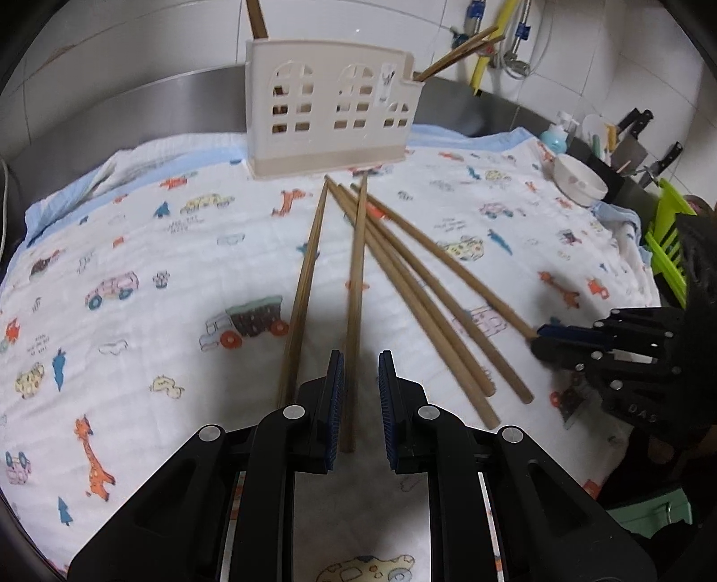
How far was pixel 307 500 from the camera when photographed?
9.3cm

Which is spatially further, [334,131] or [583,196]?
[583,196]

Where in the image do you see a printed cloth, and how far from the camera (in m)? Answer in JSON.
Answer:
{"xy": [134, 232], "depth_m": 0.175}

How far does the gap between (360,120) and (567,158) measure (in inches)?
18.34

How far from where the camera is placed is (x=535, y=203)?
1.072 ft

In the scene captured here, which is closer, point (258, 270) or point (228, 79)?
point (258, 270)

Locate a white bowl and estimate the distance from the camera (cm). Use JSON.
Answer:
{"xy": [580, 181], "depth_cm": 35.0}

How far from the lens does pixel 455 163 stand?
353mm

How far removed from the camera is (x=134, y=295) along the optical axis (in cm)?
14.0

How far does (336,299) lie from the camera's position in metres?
0.167

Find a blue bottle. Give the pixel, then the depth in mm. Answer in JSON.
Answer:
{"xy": [555, 136], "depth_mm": 416}

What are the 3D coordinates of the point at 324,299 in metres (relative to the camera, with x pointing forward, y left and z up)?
(0.165, 0.022, -0.006)

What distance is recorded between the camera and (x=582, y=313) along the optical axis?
0.644 feet

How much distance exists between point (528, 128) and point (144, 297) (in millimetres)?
776

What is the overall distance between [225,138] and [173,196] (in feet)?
0.390

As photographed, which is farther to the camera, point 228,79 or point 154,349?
point 228,79

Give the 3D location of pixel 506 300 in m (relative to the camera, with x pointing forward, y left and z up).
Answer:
(0.190, -0.111, -0.008)

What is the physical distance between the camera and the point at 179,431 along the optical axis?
0.100m

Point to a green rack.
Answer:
(671, 232)

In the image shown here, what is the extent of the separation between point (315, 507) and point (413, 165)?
1.130 feet

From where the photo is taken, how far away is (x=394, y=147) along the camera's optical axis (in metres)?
0.299

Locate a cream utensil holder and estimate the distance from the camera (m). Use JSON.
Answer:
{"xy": [331, 112], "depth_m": 0.224}
